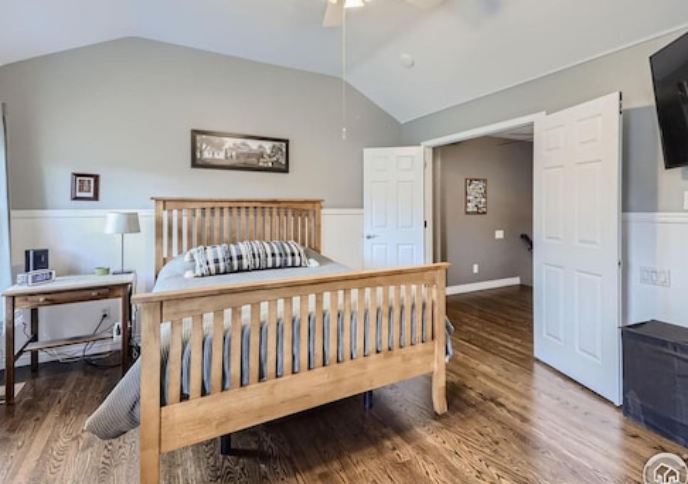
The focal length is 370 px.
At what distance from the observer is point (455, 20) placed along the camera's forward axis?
2.76 metres

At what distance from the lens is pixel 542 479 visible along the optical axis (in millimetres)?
1683

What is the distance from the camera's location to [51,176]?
3.20m

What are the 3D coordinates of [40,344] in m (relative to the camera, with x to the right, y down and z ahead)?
(-2.15, 0.72, 2.79)

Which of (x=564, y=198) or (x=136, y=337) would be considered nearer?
(x=564, y=198)

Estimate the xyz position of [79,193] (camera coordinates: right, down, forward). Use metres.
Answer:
(-2.26, -0.43, 3.28)

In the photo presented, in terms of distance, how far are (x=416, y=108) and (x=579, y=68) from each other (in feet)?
6.11

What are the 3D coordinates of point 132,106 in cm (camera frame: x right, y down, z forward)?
(-192, -125, 340)

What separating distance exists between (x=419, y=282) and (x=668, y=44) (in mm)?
1976

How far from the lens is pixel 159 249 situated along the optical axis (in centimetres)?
341

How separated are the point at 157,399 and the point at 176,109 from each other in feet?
9.56

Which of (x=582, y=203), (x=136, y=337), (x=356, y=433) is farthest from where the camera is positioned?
(x=136, y=337)

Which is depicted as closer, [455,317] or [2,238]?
[2,238]

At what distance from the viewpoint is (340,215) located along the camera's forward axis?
4.34m

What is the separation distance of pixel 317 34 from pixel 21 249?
3.08m

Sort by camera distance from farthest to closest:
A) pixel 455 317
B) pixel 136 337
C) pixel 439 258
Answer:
1. pixel 439 258
2. pixel 455 317
3. pixel 136 337

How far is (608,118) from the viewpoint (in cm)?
224

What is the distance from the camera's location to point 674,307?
7.32ft

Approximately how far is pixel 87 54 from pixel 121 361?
2.63 metres

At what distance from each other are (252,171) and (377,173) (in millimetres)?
1425

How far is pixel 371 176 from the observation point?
4.33m

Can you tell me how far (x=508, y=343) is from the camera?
133 inches

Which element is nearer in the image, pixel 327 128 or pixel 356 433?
pixel 356 433
